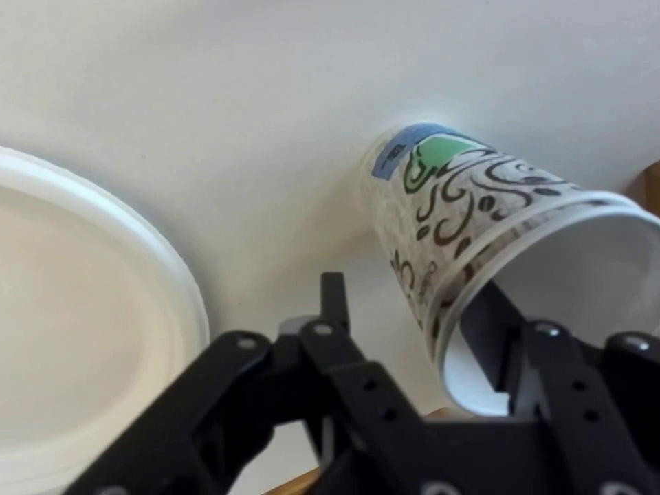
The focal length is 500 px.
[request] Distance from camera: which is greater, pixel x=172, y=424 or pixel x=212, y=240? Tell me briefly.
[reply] pixel x=212, y=240
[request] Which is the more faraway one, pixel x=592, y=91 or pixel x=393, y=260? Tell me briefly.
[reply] My answer is pixel x=592, y=91.
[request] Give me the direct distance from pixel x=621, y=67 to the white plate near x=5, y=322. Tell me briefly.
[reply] approx 0.340 m
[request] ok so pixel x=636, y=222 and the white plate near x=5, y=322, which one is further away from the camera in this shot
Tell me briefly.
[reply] The white plate near x=5, y=322 is deeper.
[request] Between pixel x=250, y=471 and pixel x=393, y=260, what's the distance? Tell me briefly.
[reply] I'd say 0.239 m.
